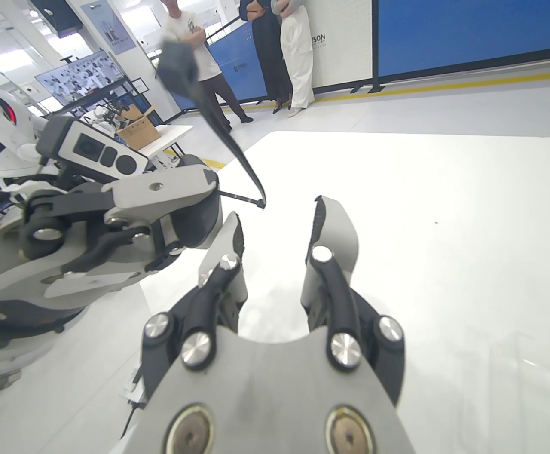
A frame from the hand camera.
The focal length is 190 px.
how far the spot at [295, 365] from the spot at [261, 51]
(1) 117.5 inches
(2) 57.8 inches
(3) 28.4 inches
(1) 117.5 inches
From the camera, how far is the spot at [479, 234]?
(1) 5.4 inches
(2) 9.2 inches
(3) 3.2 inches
(2) 9.2 inches
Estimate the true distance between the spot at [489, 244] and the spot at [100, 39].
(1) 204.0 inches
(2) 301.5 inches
(1) 204.0 inches
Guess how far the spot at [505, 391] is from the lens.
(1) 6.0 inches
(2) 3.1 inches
(1) 6.0 inches
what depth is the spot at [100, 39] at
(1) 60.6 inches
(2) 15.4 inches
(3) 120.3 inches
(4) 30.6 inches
(3) 120.3 inches
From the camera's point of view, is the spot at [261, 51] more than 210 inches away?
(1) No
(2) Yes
(1) No
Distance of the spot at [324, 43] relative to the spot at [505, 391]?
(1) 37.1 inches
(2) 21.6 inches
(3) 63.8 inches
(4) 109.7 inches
(4) 109.7 inches
